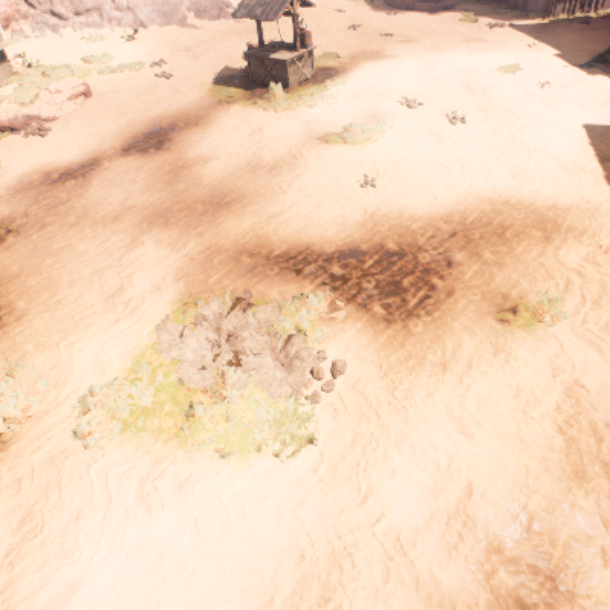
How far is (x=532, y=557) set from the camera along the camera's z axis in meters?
4.12

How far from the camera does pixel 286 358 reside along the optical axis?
543 cm

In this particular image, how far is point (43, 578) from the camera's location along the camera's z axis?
14.4 feet

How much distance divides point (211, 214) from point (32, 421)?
4157 mm

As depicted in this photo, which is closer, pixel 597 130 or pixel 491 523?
pixel 491 523

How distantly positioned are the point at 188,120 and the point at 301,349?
28.1 ft

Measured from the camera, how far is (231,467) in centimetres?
494

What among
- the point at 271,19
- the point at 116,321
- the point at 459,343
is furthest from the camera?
the point at 271,19

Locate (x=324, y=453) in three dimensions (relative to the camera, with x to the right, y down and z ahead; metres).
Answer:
(0.21, 1.43, 4.96)

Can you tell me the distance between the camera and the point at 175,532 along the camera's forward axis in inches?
179

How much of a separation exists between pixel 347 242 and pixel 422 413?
3136mm

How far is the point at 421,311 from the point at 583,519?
2762 mm

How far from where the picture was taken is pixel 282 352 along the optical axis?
215 inches

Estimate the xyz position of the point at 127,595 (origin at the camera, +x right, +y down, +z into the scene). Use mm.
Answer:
(-1403, 2290, 4221)

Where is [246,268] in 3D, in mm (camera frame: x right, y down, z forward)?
(-828, -564, 7119)

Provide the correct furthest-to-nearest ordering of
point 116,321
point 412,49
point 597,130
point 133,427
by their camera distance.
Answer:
point 412,49 > point 597,130 > point 116,321 > point 133,427

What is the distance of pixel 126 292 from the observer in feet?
23.0

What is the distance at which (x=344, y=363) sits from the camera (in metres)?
5.65

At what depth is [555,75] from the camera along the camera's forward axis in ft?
40.0

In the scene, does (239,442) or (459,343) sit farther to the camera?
(459,343)

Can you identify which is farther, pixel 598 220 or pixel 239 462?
pixel 598 220

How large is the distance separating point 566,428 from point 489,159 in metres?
5.93

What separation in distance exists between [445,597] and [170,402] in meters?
3.23
